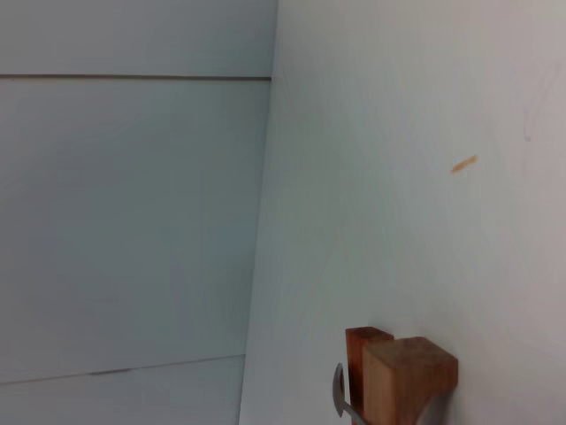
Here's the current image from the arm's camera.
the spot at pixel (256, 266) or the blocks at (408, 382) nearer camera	the blocks at (408, 382)
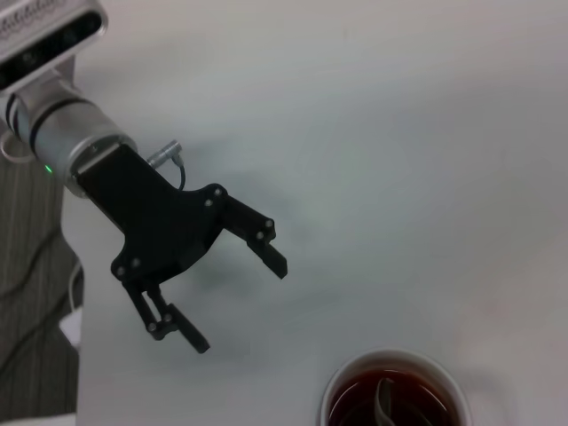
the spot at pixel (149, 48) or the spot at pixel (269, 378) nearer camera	the spot at pixel (269, 378)
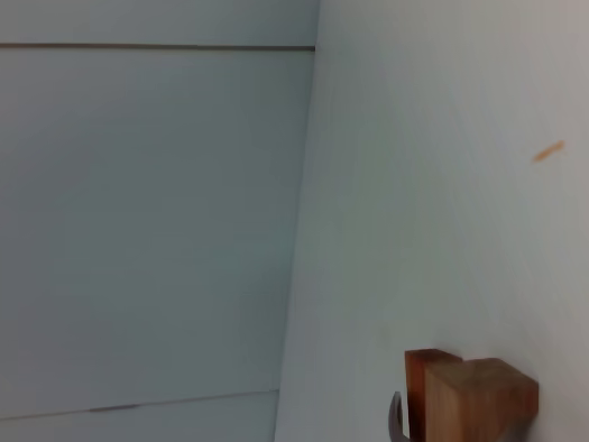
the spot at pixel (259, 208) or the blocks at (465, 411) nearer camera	the blocks at (465, 411)
